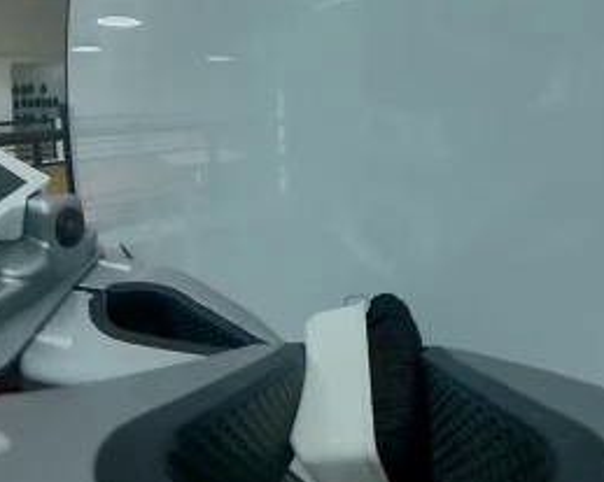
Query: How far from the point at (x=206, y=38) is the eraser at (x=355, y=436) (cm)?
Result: About 31.9 cm apart.
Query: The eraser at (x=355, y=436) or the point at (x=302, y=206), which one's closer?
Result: It's the eraser at (x=355, y=436).
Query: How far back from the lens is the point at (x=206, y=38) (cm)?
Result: 28.6 cm.
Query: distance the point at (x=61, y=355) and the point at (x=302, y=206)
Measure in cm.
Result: About 16.5 cm, straight-line.
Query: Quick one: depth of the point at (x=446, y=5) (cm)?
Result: 13.1 cm, roughly.
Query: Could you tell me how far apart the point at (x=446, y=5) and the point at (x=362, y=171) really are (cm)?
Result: Close to 10.0 cm.
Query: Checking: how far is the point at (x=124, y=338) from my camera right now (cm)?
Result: 13.4 cm or so.
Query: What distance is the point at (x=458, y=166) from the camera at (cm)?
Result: Estimated at 15.1 cm.
